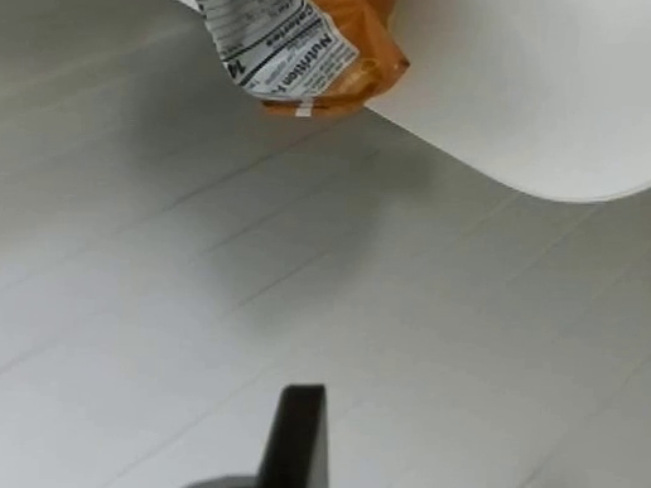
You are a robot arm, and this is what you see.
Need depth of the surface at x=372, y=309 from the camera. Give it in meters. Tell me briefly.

Relative to the camera, the surface at x=372, y=309 sits at a depth of 0.950 m.

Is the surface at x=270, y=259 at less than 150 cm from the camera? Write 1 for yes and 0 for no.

1

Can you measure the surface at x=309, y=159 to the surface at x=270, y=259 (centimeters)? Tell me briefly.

Measured in 3D, the distance from the surface at x=309, y=159 to the surface at x=270, y=259 is 20.5 cm.

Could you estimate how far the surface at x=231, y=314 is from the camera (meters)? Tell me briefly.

The surface at x=231, y=314 is at a depth of 0.937 m.

